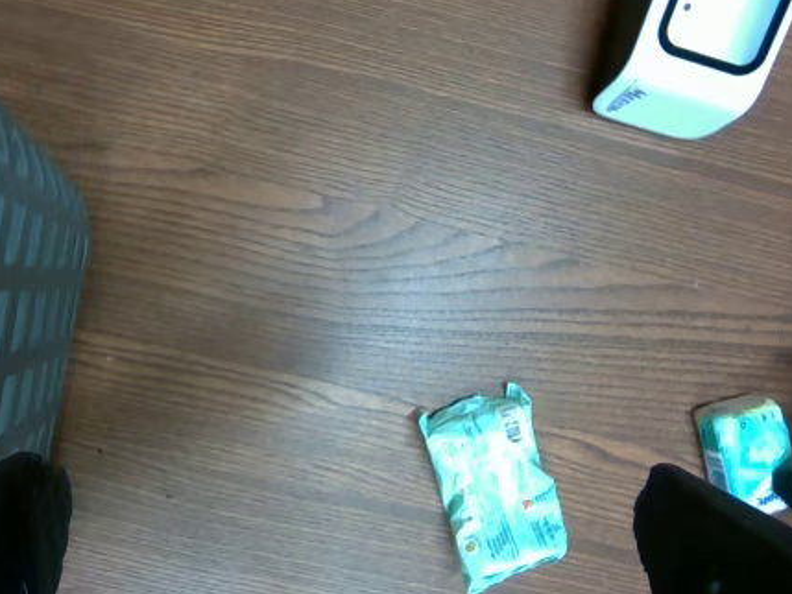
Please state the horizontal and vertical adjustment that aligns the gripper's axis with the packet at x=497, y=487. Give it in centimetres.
Move 9.7 centimeters right and 21.9 centimeters down.

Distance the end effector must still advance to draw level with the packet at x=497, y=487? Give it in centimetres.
21.6 centimeters in the pointing direction.

